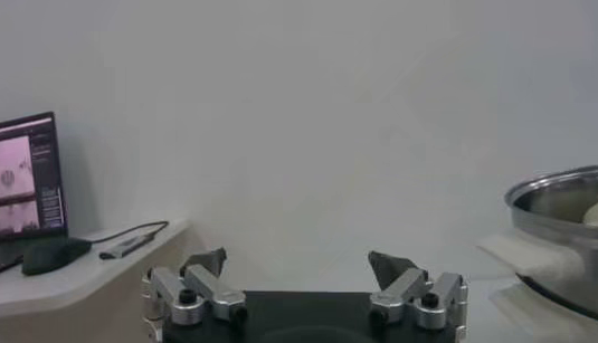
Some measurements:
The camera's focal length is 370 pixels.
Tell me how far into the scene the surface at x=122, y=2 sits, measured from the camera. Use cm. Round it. Looks like 72 cm.
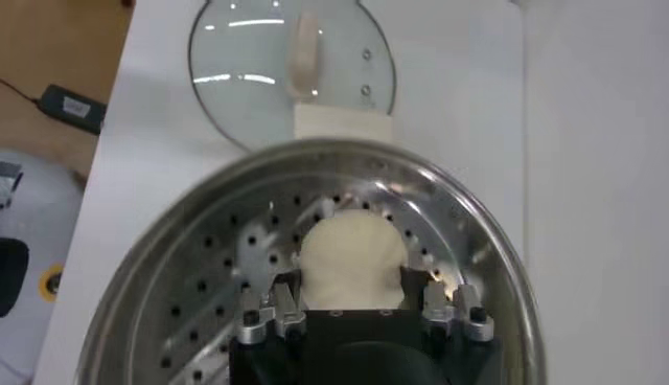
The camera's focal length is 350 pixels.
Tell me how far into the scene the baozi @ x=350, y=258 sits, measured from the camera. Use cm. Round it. Looks like 24 cm.
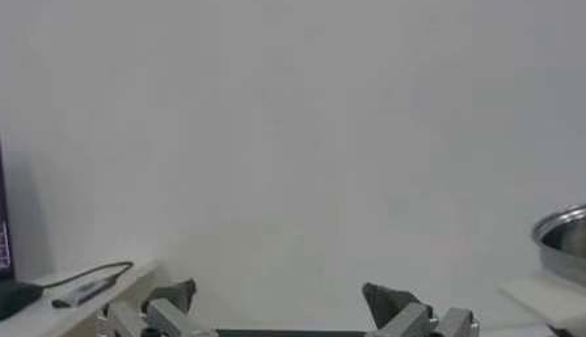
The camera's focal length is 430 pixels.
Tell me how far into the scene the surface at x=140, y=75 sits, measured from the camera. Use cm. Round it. Looks like 72 cm.
